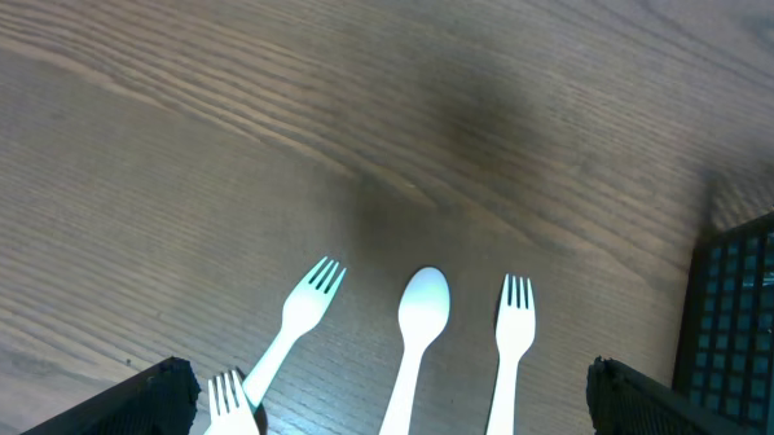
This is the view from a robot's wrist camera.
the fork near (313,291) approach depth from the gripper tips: 6.4 inches
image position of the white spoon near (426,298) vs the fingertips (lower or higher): higher
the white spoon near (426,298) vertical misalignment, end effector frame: down: 3.6 inches
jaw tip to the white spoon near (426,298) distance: 7.5 inches
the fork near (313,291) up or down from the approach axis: down
